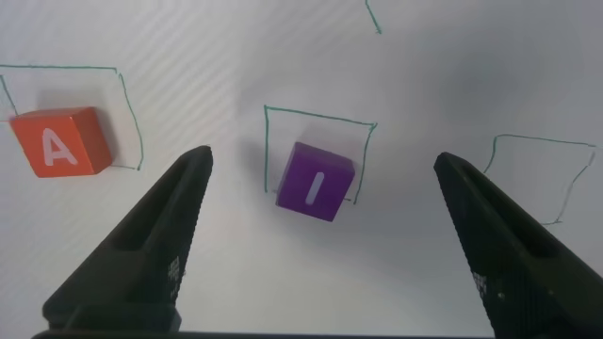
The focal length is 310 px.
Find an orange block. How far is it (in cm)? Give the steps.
Location: (59, 133)
Edges: (58, 109), (63, 175)
Size in the image = √((63 − 58)² + (175 − 109)²) = 66 px
True size ≈ 3.1 cm
Depth = focal length × true size ÷ size in the image = 310 × 3.1 ÷ 66 = 14.6 cm
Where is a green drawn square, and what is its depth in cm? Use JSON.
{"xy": [268, 108], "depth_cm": 14.3}
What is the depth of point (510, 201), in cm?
9.4
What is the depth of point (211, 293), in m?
0.194
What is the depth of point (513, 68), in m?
0.133
